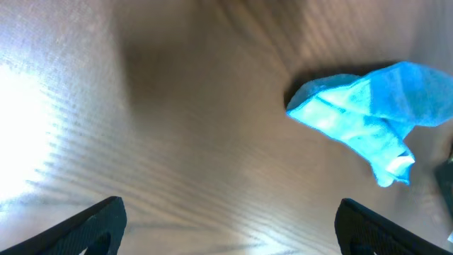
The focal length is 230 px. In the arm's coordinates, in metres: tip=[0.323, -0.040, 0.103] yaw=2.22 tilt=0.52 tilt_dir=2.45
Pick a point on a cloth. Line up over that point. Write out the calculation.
Cloth: pixel (365, 110)
Going straight down, the gripper lands at: (160, 126)
Offset right in the picture ≈ 0.210 m
Offset up in the picture ≈ 0.000 m
Picture right, in the arm's axes = (cos(yaw), sin(yaw)) = (cos(2.22), sin(2.22)) = (-0.605, 0.797)
Picture up, in the arm's axes = (-sin(yaw), cos(yaw)) = (-0.797, -0.605)
Move = offset right × picture right + offset up × picture up = 0.210 × (-0.605, 0.797) + 0.000 × (-0.797, -0.605) = (-0.127, 0.167) m
Goal = tip + move = (0.323, -0.040) + (-0.127, 0.167) = (0.196, 0.127) m
Length of the move = √((-0.127)² + 0.167²) = 0.210 m
Already lined up (within 0.02 m)? 0.210 ≥ 0.02, so no
